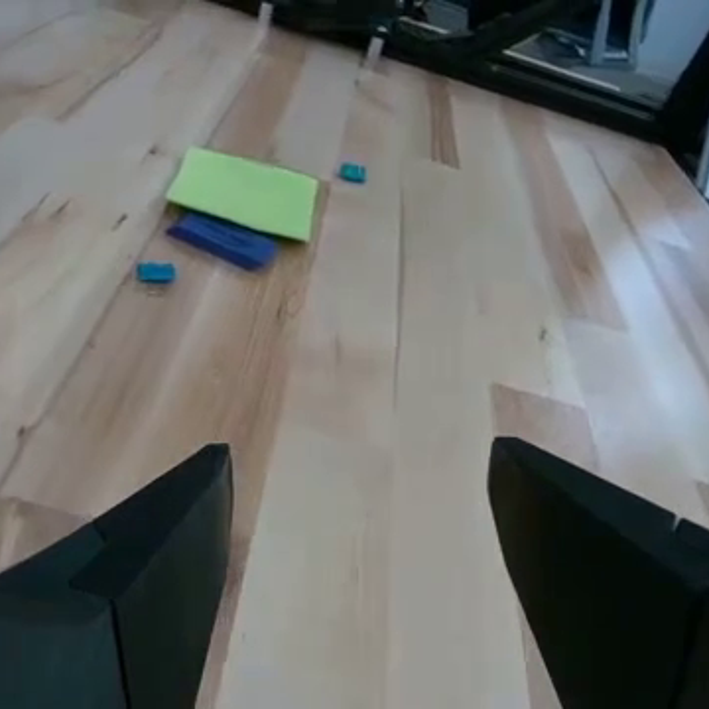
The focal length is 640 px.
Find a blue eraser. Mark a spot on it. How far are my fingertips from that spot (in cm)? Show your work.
Where the fingertips would meet: at (368, 472), depth ≈ 11.0 cm
Blue eraser: at (219, 237), depth ≈ 30.0 cm
Forward = object depth − fingertip depth = 30.0 − 11.0 = 19.0 cm
Right of the fingertips ≈ -5.2 cm
Down from the fingertips ≈ -7.7 cm
Distance = √(forward² + right² + down²) = √(19.0² + (-5.2)² + (-7.7)²) = 21.2 cm
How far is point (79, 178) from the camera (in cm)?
31.8
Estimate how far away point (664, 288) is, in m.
0.400
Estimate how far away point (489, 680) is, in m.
0.182
